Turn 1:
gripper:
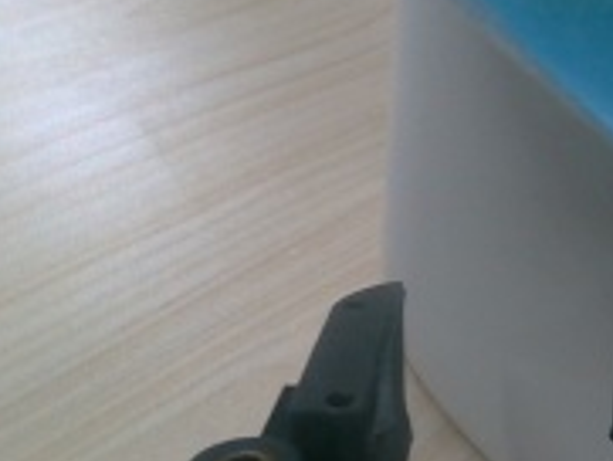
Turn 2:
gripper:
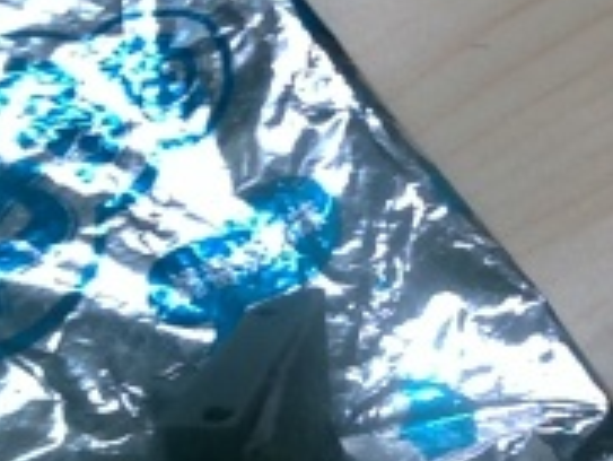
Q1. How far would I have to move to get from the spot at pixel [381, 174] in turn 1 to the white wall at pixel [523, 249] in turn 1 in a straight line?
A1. 13.0 cm.

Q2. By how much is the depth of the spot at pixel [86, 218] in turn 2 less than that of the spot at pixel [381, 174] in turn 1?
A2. 13.6 cm.

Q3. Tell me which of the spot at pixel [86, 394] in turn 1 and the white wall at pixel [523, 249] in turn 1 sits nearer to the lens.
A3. The white wall at pixel [523, 249] in turn 1.

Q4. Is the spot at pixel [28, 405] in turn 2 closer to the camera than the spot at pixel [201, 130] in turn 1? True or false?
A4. True.

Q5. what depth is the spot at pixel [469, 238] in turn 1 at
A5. 13.9 cm.

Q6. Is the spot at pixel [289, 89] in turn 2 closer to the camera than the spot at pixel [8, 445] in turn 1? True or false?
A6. True.

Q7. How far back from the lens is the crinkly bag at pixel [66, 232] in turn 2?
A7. 10.5 cm.

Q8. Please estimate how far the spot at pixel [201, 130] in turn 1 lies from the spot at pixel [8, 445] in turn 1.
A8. 11.8 cm.

